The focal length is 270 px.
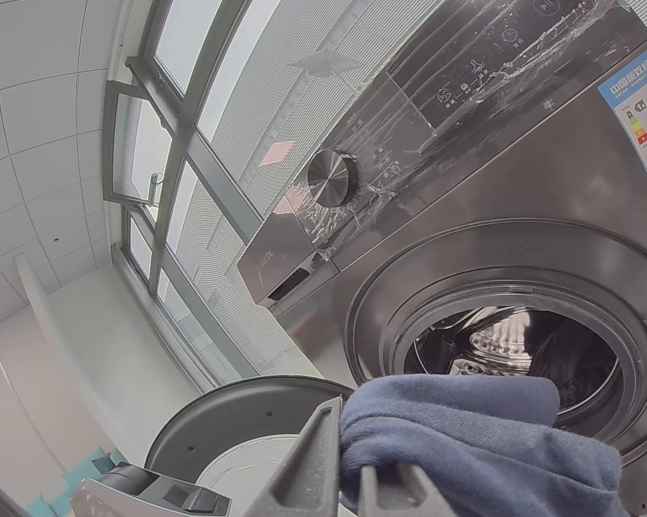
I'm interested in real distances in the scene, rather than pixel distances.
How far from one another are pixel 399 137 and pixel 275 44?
49.77 inches

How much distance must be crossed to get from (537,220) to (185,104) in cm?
195.8

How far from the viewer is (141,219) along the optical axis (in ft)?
8.66

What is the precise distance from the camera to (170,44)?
4.706 ft

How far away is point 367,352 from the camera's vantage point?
38.5cm

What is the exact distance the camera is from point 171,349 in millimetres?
3265

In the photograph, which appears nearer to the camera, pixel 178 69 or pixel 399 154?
pixel 399 154

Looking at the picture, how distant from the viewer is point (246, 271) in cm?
45.8

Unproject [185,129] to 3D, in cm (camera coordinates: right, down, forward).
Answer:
(-90.1, -83.5, 157.1)

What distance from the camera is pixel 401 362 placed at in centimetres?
34.3

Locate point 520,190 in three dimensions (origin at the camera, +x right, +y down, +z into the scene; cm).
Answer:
(15.5, -5.4, 17.9)

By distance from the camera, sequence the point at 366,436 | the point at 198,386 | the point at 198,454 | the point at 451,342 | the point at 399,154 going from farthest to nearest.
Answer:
the point at 198,386
the point at 451,342
the point at 198,454
the point at 399,154
the point at 366,436

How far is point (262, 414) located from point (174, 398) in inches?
142.29

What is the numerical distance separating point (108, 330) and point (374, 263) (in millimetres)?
4088

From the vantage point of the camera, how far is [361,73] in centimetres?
93.2

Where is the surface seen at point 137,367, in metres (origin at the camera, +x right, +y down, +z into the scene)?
(-2.416, 1.397, 2.987)

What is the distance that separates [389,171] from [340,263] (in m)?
0.13

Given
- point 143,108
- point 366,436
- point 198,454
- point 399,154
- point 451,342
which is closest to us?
point 366,436

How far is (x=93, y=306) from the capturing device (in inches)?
119.77

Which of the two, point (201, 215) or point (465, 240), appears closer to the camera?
point (465, 240)

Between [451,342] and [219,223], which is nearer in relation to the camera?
[451,342]

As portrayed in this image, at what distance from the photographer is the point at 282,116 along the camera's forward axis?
1219 mm

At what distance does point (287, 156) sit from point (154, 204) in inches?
66.68
